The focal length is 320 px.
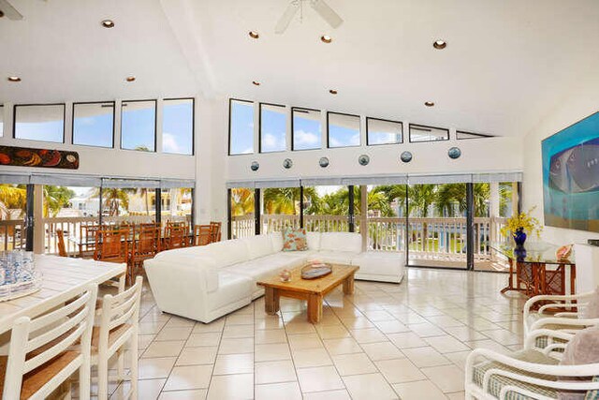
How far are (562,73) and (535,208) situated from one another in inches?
91.9

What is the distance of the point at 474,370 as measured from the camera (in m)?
1.77

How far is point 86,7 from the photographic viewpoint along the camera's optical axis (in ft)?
12.8

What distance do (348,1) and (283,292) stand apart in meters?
3.22

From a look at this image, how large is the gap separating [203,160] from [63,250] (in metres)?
3.78

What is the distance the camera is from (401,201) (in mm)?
7336

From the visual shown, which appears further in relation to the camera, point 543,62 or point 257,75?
point 257,75

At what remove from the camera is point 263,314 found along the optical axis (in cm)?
389

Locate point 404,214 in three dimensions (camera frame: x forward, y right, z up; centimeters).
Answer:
(699, 228, -32)

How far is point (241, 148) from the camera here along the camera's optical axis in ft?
27.3

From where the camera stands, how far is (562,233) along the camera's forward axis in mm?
4309

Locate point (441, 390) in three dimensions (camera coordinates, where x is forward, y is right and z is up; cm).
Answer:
(231, 101, -136)

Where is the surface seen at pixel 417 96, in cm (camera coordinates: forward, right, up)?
(523, 192, 168)

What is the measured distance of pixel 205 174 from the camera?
26.7 ft

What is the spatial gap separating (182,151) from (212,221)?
190cm

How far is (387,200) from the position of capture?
7512mm

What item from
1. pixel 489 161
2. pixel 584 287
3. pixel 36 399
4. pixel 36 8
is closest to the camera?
pixel 36 399

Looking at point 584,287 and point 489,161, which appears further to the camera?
point 489,161

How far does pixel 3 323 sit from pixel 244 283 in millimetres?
2832

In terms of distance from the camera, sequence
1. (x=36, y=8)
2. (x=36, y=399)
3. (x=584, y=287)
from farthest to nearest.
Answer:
(x=36, y=8), (x=584, y=287), (x=36, y=399)

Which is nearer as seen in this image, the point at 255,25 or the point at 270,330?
the point at 270,330

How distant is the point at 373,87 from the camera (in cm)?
530

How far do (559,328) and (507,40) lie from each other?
2752 millimetres
